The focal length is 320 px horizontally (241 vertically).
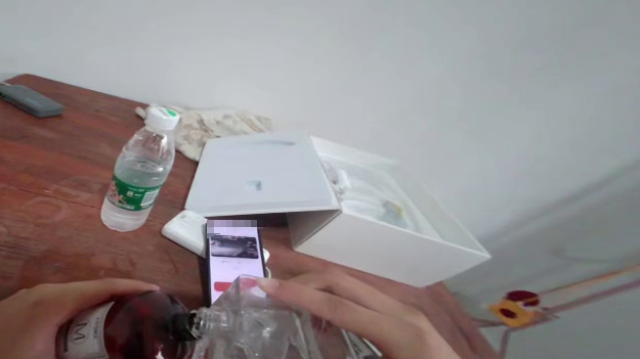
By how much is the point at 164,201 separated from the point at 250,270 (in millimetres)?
199

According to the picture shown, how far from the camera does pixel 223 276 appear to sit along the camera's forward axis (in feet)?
1.23

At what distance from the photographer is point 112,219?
0.36m

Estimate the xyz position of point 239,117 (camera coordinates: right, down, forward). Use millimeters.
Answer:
(-195, -223, 856)

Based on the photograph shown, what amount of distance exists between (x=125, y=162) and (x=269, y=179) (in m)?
0.25

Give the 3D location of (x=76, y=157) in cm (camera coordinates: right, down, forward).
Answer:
(-39.9, -5.6, 45.3)

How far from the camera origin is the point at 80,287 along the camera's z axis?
0.597 feet

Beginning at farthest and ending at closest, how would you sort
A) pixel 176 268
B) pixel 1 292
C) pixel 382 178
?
pixel 382 178
pixel 176 268
pixel 1 292

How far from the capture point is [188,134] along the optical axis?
2.185 feet

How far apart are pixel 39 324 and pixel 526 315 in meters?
1.51

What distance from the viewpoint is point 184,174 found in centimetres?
55.9

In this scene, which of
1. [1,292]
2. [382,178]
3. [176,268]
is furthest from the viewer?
[382,178]

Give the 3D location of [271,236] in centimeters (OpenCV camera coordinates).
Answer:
(-6.9, 12.1, 53.2)

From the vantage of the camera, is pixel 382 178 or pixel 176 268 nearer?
pixel 176 268

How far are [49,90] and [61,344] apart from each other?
763 mm

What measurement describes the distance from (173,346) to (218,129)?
65.2cm

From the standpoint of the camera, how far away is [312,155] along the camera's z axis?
603 mm

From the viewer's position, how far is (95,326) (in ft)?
0.57

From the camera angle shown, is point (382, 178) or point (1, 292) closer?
point (1, 292)

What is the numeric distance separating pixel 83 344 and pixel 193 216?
0.28 metres

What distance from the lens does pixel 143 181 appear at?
0.32 metres

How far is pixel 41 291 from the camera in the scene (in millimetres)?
172

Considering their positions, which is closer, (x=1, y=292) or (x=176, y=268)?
(x=1, y=292)
